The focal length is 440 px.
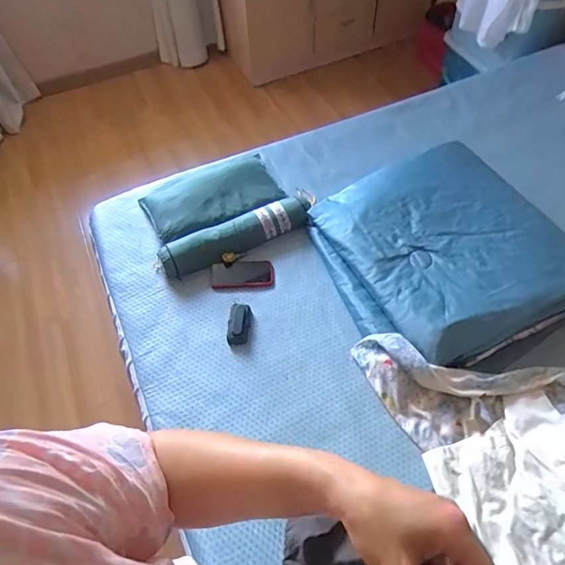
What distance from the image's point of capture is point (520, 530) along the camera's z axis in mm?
826

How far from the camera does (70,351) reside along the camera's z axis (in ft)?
6.270

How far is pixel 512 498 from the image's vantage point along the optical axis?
853 mm

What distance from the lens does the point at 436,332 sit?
975 millimetres

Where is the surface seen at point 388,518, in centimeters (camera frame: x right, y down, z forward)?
(6.9, 15.4, 28.9)

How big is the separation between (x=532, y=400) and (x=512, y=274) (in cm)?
28.0

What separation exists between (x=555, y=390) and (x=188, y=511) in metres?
0.915

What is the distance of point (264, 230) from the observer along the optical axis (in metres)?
1.249

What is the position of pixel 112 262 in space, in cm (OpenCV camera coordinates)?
(-47.2, -5.5, 120.8)

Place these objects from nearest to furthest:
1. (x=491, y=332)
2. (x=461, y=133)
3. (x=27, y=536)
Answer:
(x=27, y=536) < (x=491, y=332) < (x=461, y=133)

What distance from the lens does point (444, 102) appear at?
1.573m

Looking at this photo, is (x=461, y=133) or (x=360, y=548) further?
(x=461, y=133)

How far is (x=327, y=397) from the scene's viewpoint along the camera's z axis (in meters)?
1.002

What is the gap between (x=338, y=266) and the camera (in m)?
1.151

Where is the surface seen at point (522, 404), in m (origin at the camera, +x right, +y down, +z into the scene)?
(0.517, 0.262, 0.969)

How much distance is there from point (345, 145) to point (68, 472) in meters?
1.382

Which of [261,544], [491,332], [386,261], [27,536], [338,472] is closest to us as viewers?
[27,536]

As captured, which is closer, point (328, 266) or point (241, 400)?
point (241, 400)

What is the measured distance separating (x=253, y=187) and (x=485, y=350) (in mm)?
762

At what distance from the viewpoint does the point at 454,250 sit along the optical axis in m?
1.092

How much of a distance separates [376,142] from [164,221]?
0.775 m

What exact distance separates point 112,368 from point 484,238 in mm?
1604

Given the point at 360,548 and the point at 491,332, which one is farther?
the point at 491,332
